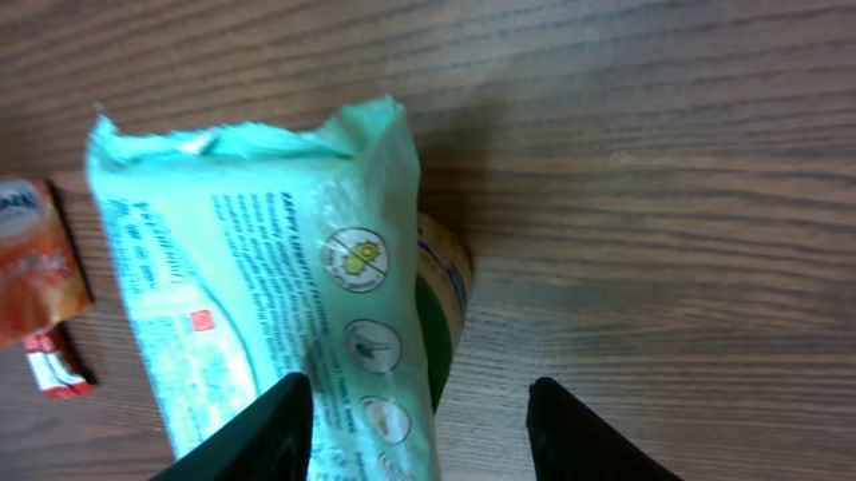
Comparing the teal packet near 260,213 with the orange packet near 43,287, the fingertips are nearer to the teal packet.
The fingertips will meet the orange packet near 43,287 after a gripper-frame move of 19.8 cm to the left, 4.5 cm down and 11.9 cm forward.
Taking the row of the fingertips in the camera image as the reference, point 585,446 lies below it.
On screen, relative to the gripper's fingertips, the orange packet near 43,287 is higher.
